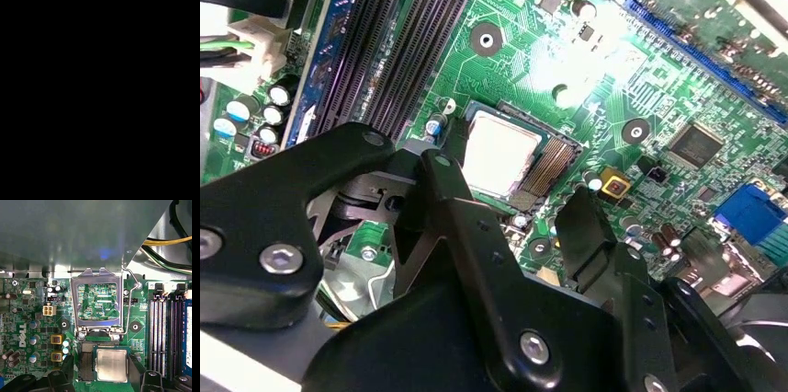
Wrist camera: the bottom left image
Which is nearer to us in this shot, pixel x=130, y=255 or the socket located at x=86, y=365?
pixel x=130, y=255
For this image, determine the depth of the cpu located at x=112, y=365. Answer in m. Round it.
I'd say 0.15 m.
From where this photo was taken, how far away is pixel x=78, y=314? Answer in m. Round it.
I'd estimate 0.17 m.
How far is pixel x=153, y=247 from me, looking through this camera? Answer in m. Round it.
Close to 0.17 m.
